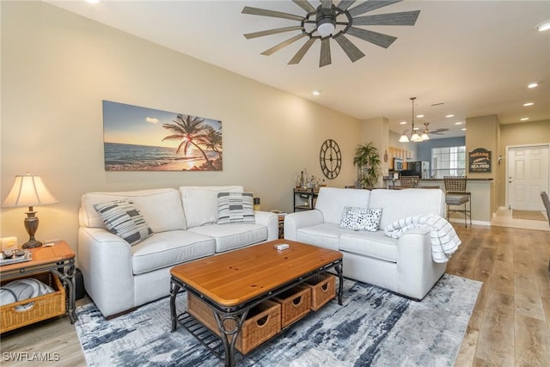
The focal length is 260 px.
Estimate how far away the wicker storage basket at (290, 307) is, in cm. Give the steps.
Edge pixels: (308, 286), (282, 329)
Actual size ≈ 35.2 cm
Size in pixels = sqrt((308 - 282)^2 + (329 - 286)^2) = 50 px
Depth = focal length * actual size / size in pixels = 260 * 35.2 / 50 = 183.0 cm
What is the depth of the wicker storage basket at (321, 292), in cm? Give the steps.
Edge pixels: (320, 273), (320, 307)
Actual size ≈ 27.2 cm
Size in pixels = 307 - 273 = 34 px
Depth = focal length * actual size / size in pixels = 260 * 27.2 / 34 = 208.0 cm
